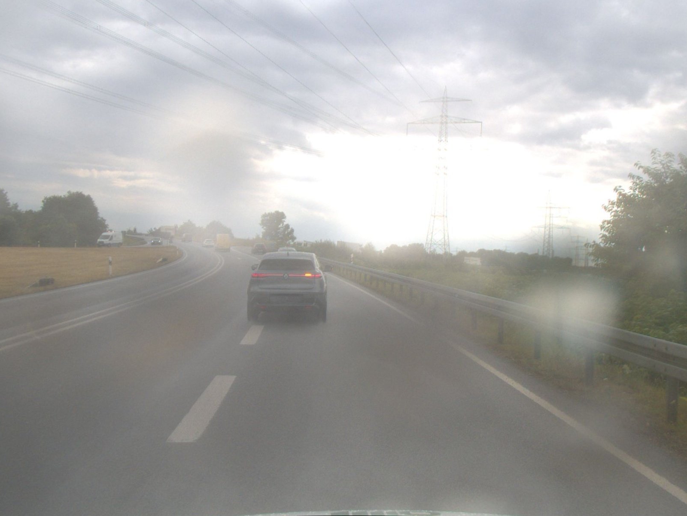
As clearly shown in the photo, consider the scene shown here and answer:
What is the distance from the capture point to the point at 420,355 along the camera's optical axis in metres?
10.4

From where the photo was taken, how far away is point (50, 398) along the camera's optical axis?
744 cm

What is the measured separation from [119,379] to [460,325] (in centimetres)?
865

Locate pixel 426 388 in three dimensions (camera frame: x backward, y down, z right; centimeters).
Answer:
(-809, 144, 96)

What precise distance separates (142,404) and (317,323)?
7.07 metres

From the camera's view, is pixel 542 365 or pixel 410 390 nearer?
pixel 410 390

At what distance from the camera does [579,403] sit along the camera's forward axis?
7.27 metres

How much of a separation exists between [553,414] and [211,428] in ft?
10.8

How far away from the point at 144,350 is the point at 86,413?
4.21 meters

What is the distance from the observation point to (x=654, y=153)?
16232mm

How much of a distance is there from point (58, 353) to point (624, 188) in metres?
13.6

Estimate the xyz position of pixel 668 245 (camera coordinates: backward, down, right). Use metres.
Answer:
(-15.33, -0.27, 7.22)

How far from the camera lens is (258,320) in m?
14.0

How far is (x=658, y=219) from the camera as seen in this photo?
14.4 metres

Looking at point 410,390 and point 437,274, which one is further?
point 437,274

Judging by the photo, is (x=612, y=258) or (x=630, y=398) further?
(x=612, y=258)

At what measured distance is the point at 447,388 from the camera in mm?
8008

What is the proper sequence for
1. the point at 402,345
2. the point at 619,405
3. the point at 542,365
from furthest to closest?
the point at 402,345 > the point at 542,365 > the point at 619,405

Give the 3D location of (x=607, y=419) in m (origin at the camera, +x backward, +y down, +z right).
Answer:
(-6.63, 1.47, 2.53)

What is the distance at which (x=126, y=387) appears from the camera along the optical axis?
8.06m

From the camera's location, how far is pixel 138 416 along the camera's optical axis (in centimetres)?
660

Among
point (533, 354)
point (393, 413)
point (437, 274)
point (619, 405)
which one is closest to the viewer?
point (393, 413)

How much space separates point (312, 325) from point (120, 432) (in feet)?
26.6
